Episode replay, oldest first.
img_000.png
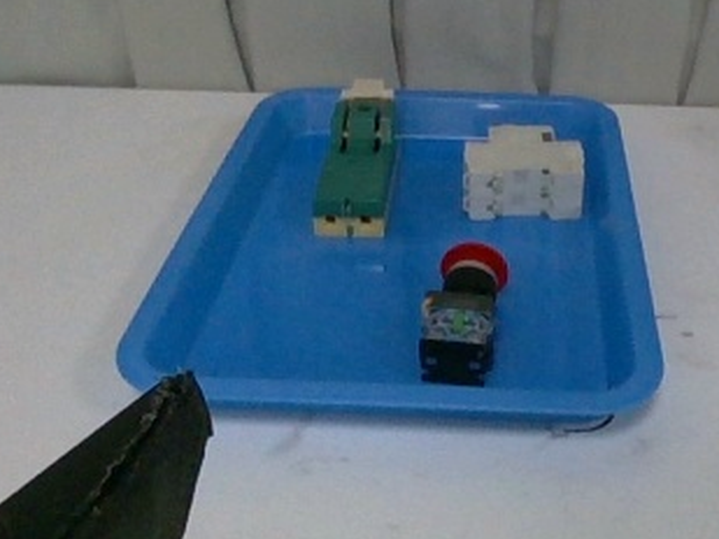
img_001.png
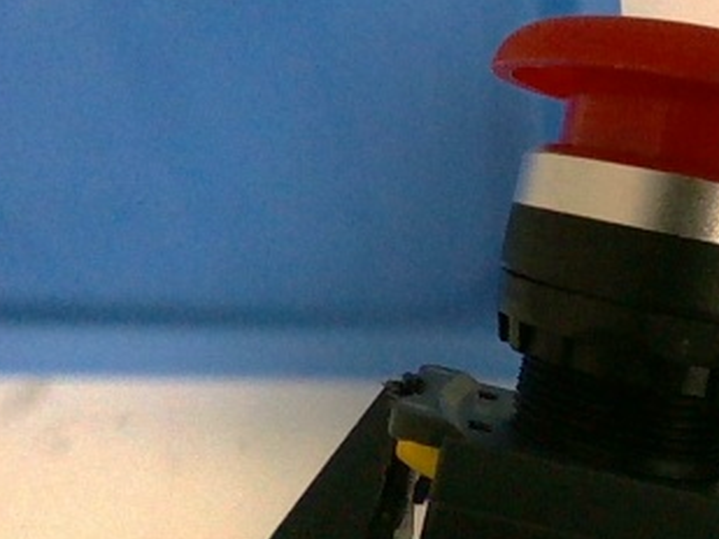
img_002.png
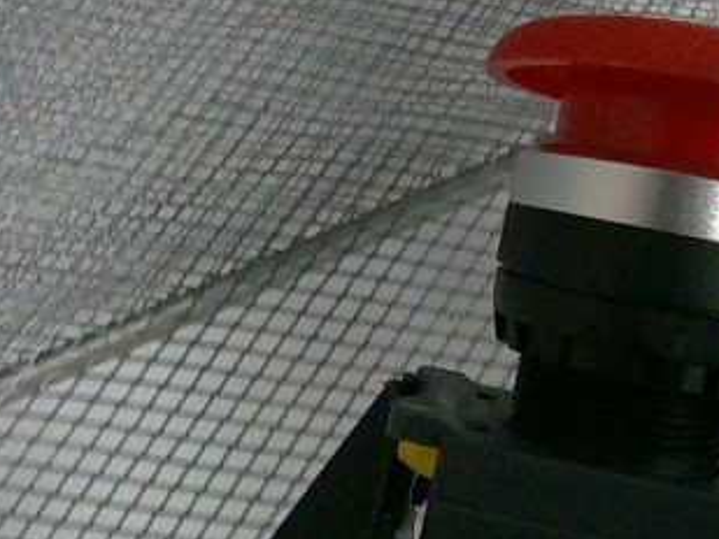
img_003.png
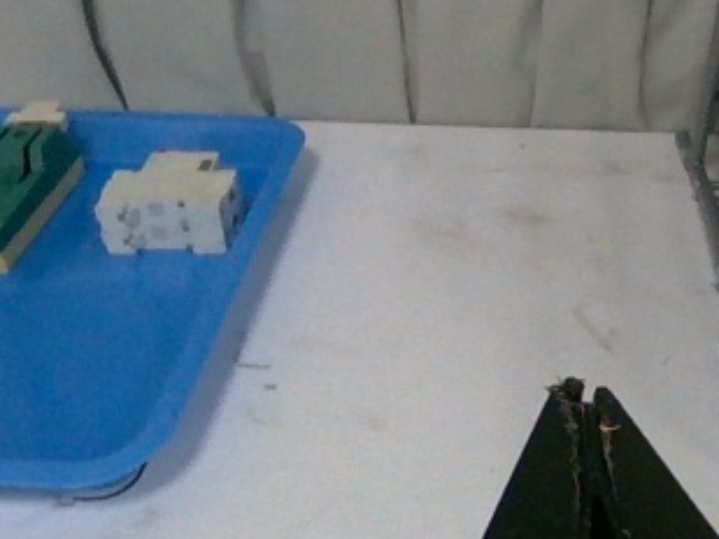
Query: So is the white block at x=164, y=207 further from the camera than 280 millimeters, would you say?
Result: Yes
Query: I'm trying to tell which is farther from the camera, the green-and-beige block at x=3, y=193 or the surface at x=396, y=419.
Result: The green-and-beige block at x=3, y=193
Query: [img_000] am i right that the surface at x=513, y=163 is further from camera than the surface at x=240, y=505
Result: Yes
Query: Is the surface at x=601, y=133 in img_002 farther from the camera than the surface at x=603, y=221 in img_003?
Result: No
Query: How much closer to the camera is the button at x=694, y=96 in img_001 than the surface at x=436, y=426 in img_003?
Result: 385 millimeters
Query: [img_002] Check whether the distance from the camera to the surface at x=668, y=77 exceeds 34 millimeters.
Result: Yes
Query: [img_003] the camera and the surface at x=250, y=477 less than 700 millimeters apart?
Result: Yes
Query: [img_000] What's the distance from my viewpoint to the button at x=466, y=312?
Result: 467 millimeters
